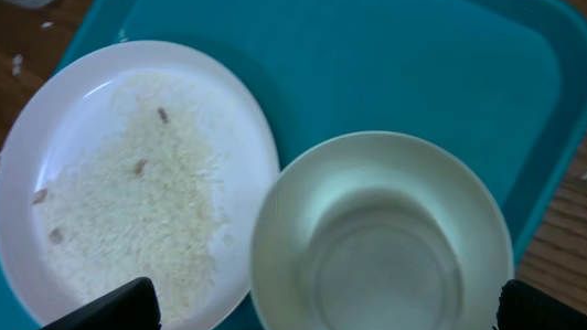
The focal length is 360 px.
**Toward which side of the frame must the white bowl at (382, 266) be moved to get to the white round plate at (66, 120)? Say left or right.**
left

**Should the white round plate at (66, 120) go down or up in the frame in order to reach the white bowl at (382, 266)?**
down

